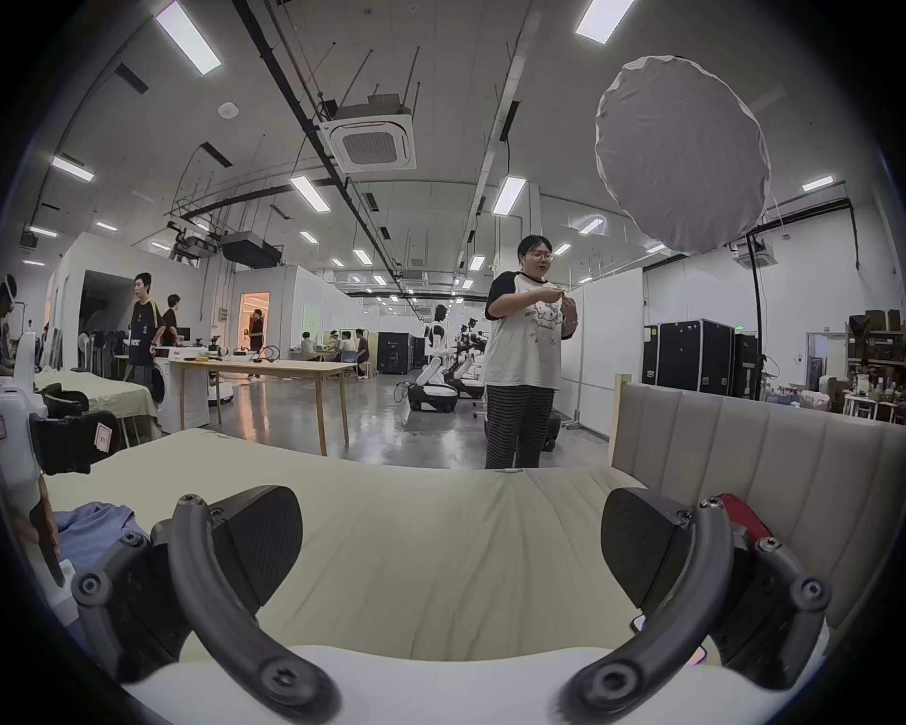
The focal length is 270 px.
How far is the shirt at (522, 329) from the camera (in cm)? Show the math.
Physical size ≈ 36.9 cm
Edges: (491, 328), (561, 331)
Size in the image = √((561 - 491)² + (331 - 328)²) = 70 px
Distance from the camera = focal length × physical size / size in the image = 270 × 36.9 / 70 = 142.3 cm
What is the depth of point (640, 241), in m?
6.233
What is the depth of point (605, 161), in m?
0.871
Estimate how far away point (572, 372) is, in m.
3.268
